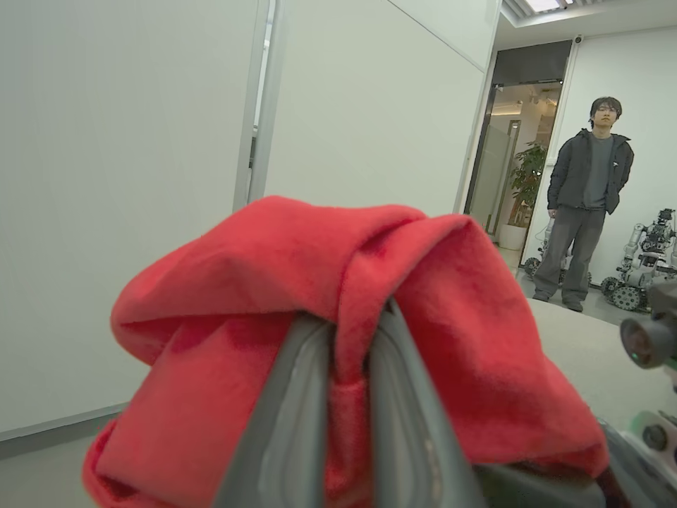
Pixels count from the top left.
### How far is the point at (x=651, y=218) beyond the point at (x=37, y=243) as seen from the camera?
About 2447 mm

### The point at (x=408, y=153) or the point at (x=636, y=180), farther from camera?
The point at (x=636, y=180)

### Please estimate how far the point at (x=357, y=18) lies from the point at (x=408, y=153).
About 461 mm

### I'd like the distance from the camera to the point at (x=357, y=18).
About 935 mm

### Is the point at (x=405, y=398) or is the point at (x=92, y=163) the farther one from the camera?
The point at (x=92, y=163)

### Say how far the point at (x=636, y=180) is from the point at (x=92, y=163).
About 4124 mm

